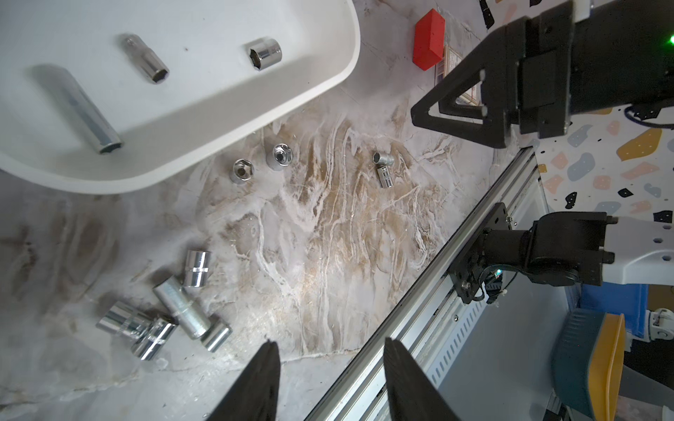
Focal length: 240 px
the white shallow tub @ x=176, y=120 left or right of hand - left
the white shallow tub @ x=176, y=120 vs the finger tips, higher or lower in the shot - higher
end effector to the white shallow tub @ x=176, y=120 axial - 0.136 m
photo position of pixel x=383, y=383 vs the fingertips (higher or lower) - lower
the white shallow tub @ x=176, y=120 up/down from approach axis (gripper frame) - up: 0.069 m
